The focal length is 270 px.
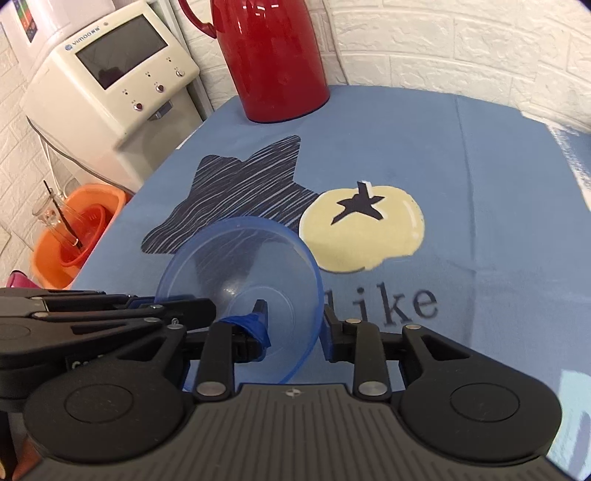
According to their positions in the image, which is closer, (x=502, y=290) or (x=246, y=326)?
(x=246, y=326)

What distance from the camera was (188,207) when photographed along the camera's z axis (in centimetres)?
29.2

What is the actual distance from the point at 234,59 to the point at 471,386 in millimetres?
404

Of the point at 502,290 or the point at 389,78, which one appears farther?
the point at 389,78

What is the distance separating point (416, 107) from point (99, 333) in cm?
39.6

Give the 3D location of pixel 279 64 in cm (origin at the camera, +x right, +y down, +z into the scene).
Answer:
(-1.9, -22.9, 30.7)

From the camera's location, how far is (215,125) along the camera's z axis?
1.335 feet

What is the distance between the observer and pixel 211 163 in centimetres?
33.6

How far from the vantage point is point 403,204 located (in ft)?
0.74

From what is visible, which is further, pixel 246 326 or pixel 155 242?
pixel 155 242

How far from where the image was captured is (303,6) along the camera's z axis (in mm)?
264

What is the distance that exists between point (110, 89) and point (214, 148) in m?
0.21

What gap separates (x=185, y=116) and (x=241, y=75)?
25.8 centimetres

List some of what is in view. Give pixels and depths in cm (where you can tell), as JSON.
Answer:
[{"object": "red jug", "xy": [273, 56], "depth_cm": 29.8}, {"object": "orange tub", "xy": [47, 266]}, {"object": "white appliance", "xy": [107, 78], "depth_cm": 30.5}]

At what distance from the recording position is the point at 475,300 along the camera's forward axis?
162 millimetres

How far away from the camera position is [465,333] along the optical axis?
0.15 meters

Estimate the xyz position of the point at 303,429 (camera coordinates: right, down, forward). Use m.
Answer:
(0.002, 0.036, 0.044)

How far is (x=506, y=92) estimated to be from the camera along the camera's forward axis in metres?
0.28
